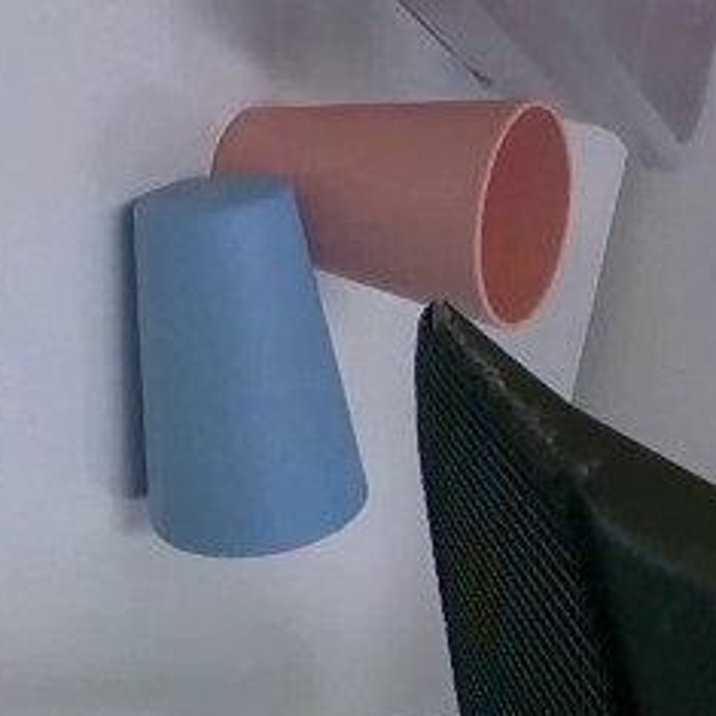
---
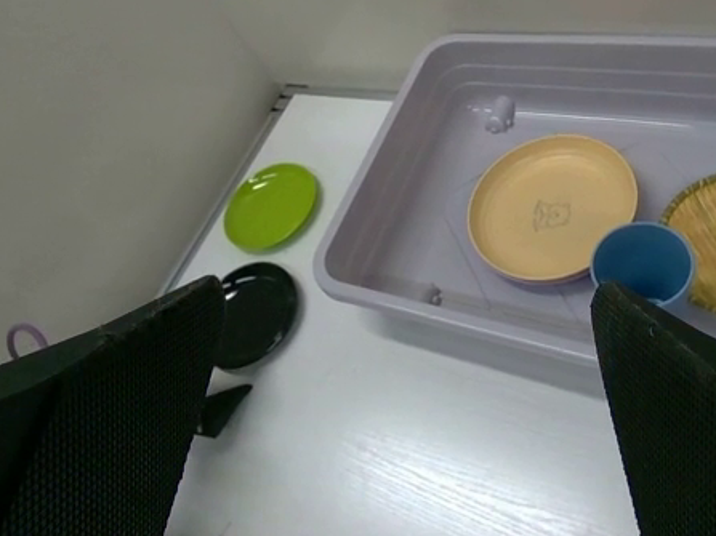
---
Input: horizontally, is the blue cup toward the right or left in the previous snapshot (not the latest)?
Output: Left
